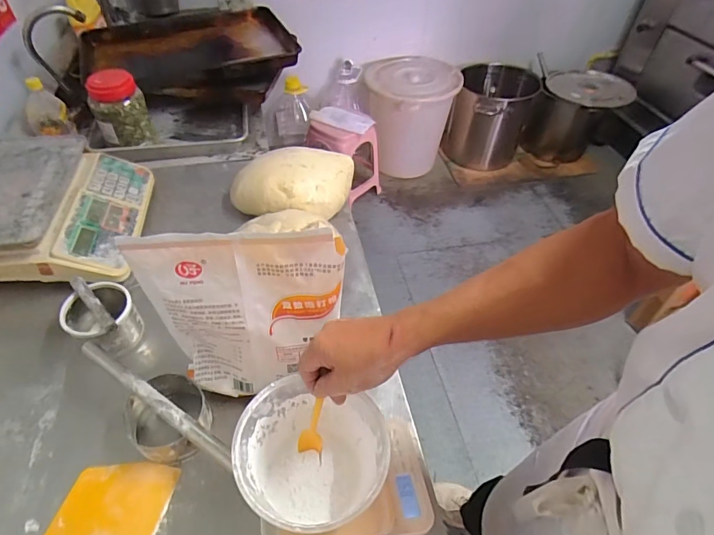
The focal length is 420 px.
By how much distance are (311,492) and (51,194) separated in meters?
0.748

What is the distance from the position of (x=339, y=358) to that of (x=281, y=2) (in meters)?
2.339

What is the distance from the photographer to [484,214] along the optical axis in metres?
2.406

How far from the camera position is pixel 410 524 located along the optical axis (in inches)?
20.34

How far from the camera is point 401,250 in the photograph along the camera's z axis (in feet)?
6.907

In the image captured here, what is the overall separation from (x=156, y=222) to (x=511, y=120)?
2.309m

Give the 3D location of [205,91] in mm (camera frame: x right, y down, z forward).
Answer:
(-462, -532, 1278)

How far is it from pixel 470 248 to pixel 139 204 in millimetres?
1674

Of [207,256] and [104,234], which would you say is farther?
[104,234]

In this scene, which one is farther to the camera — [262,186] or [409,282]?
[409,282]

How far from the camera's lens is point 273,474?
516 millimetres

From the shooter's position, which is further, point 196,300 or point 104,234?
point 104,234

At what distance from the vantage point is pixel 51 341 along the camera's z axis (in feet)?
2.316

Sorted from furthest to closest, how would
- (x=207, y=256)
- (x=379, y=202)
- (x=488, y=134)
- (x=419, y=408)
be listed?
(x=488, y=134)
(x=379, y=202)
(x=419, y=408)
(x=207, y=256)

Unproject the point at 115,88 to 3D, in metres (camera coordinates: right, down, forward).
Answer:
(-0.616, -0.454, 1.051)

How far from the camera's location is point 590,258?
1.369ft

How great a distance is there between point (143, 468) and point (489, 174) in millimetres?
2546

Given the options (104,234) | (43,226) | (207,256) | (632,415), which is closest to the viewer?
(632,415)

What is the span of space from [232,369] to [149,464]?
0.564 ft

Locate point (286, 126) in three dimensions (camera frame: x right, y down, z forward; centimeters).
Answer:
(-42.6, -82.8, 251.2)

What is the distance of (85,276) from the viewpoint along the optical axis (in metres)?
0.734

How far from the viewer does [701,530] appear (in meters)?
0.255

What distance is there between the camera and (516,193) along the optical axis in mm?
2617
